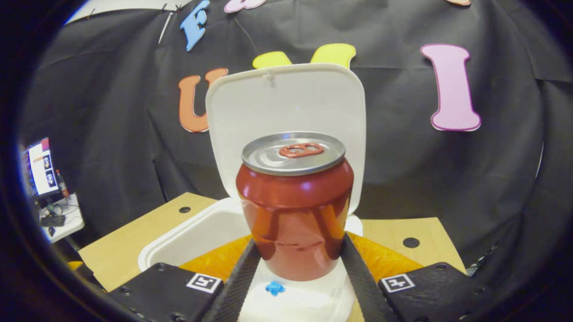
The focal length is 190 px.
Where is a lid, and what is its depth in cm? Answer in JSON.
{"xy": [286, 153], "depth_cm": 9.2}
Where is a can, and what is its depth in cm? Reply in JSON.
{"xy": [293, 183], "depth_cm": 8.0}
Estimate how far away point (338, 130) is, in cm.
18.3
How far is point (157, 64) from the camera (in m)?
0.751
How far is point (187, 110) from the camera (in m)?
0.739
